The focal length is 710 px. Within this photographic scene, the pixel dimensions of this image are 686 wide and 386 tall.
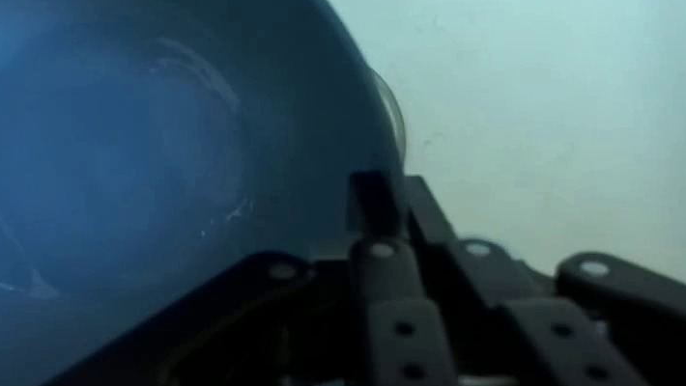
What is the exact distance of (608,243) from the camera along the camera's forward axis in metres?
0.518

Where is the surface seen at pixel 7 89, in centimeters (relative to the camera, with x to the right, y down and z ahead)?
(-9.7, -3.0, 19.4)

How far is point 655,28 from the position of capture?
515 millimetres

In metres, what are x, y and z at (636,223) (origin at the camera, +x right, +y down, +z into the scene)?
(0.202, 0.020, 0.525)

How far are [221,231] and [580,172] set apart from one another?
34.9 cm

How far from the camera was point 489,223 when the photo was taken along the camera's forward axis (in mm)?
484

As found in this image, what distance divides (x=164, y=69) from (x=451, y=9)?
0.294 meters

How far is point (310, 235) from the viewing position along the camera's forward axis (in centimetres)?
20.4

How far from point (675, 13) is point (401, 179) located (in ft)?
1.413

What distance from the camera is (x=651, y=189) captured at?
527 millimetres

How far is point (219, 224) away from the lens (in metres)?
0.220

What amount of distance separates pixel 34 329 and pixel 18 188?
42mm

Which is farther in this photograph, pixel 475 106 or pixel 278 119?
pixel 475 106

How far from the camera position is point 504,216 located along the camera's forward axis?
19.21 inches

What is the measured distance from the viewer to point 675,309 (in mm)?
117

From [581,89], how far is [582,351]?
1.420 ft

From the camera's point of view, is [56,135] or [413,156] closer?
[56,135]

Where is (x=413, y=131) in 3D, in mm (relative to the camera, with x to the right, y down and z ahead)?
(44, -40, 457)

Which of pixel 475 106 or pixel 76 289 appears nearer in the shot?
pixel 76 289

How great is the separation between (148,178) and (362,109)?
0.071 m

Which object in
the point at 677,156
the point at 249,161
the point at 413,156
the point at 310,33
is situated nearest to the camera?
the point at 310,33

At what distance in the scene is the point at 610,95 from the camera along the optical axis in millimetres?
510

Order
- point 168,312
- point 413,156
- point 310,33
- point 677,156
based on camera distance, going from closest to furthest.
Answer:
point 168,312 → point 310,33 → point 413,156 → point 677,156
